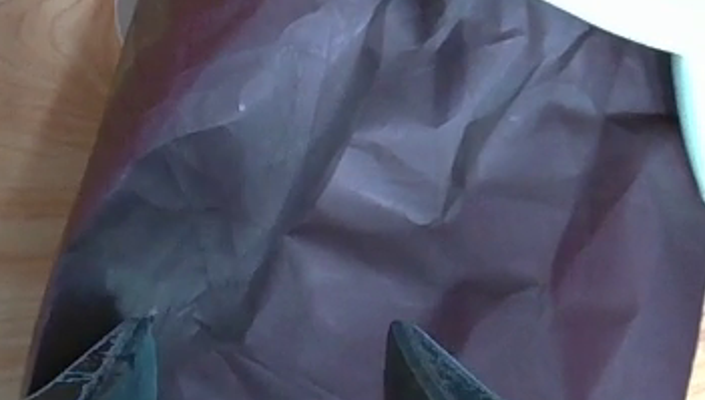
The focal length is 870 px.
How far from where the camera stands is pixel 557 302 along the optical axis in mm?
202

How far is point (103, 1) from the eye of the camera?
175 mm

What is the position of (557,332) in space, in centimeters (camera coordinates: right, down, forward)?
(4.6, 3.0, 20.0)

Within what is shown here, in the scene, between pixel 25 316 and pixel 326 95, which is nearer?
pixel 326 95

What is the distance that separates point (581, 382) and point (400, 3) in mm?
92

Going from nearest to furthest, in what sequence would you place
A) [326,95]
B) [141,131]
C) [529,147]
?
[141,131] < [326,95] < [529,147]

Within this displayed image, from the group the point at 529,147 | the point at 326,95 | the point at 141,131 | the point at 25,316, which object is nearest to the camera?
the point at 141,131

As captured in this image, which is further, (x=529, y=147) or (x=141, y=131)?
(x=529, y=147)

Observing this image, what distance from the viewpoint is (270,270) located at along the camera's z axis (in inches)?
6.63

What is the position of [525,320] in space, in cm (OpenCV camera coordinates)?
(3.8, 2.7, 19.9)

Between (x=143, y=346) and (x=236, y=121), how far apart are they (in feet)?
0.126

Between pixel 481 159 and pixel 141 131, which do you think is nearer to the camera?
pixel 141 131

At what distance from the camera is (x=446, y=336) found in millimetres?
190

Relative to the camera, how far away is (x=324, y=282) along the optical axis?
0.576ft

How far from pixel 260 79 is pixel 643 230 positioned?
11.1 cm

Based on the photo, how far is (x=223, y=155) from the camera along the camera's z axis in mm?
141

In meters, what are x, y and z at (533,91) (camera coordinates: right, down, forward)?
(0.040, -0.024, 0.198)

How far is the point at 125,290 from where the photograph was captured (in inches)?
5.58

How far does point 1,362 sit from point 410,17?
0.357ft

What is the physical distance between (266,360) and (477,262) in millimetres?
54

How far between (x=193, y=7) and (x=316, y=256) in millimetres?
58

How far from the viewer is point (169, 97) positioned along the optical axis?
133 millimetres

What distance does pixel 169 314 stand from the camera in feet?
0.501
